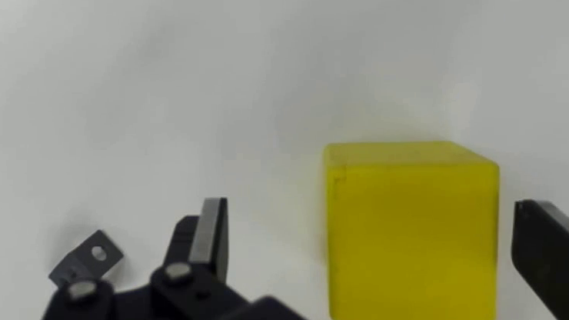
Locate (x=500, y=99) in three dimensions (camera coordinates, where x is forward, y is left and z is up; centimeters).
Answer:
(19.8, -8.0, 2.3)

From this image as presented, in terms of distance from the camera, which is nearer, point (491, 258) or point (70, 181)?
point (491, 258)

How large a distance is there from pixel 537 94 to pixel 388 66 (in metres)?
0.055

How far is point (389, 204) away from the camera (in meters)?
0.156

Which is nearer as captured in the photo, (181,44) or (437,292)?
(437,292)

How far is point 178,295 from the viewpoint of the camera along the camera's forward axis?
0.107 metres

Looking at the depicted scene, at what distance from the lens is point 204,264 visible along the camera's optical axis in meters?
0.120

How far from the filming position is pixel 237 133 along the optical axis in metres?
0.205

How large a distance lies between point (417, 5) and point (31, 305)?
198mm

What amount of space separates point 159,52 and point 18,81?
0.194 ft

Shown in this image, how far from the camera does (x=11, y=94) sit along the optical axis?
0.680 ft

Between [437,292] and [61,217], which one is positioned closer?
[437,292]

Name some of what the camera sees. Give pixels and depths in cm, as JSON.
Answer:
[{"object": "block", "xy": [412, 241], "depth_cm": 15.8}]

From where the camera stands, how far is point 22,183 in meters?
0.213

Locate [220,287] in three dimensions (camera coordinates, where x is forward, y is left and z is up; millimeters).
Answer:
(109, 13, -26)

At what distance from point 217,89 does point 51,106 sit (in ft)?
0.221

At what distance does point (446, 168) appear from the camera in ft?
0.504

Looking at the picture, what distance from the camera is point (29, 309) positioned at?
8.71 inches
